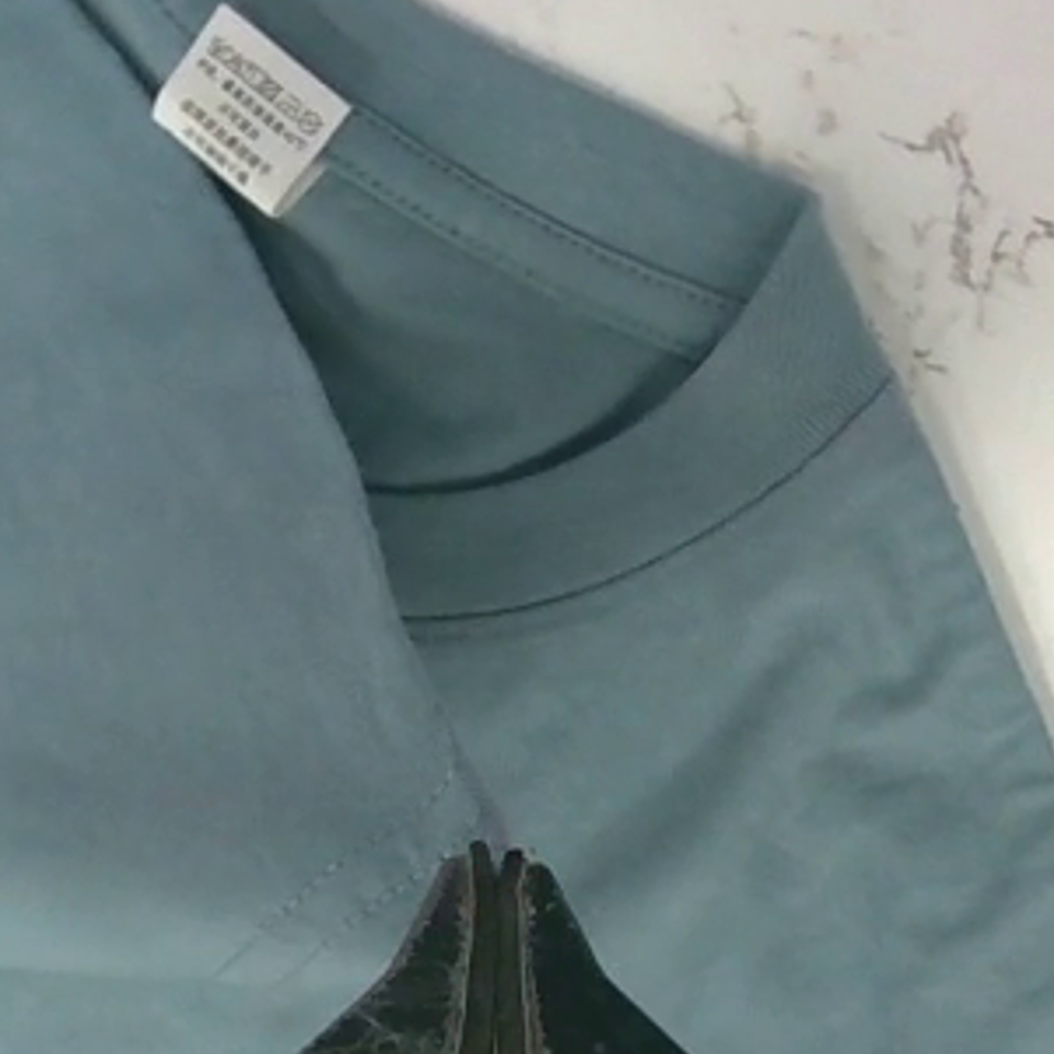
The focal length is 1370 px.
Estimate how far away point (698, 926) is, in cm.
24.4
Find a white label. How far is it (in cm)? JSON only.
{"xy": [253, 117], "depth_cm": 20.3}
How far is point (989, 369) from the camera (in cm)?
19.9
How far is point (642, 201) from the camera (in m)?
0.204
